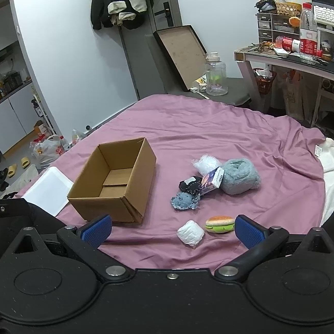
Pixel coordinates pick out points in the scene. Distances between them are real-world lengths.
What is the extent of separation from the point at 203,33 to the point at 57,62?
3.775 ft

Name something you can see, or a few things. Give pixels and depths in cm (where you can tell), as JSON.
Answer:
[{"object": "clear plastic bag", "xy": [206, 163]}, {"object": "small printed packet", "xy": [212, 180], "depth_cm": 38.5}, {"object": "grey-blue fluffy roll", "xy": [240, 176], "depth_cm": 37.6}, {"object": "white wad", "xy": [190, 233], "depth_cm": 34.0}, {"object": "blue-grey knitted toy", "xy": [184, 201], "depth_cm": 40.7}, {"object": "small burger toy", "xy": [220, 224], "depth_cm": 33.6}]

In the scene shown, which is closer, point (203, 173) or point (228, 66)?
point (203, 173)

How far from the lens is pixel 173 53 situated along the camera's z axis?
3.155ft

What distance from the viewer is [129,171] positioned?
1.746 ft

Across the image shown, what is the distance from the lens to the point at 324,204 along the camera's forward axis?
0.327 m

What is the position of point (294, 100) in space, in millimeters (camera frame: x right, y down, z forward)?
(623, -331, 756)

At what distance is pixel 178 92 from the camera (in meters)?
1.018

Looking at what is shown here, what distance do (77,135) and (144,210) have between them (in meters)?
1.367

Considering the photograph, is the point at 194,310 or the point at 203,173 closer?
the point at 194,310

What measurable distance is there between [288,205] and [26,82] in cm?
293.5

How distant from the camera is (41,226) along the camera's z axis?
272mm

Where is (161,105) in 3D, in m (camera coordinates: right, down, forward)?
(-0.024, -0.279, 0.838)

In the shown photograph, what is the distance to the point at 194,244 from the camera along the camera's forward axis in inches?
13.28

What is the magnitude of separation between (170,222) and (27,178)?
1.688 meters

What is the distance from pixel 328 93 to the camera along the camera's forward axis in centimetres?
58.6

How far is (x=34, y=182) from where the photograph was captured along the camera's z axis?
2.049ft

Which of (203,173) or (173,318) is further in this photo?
(203,173)
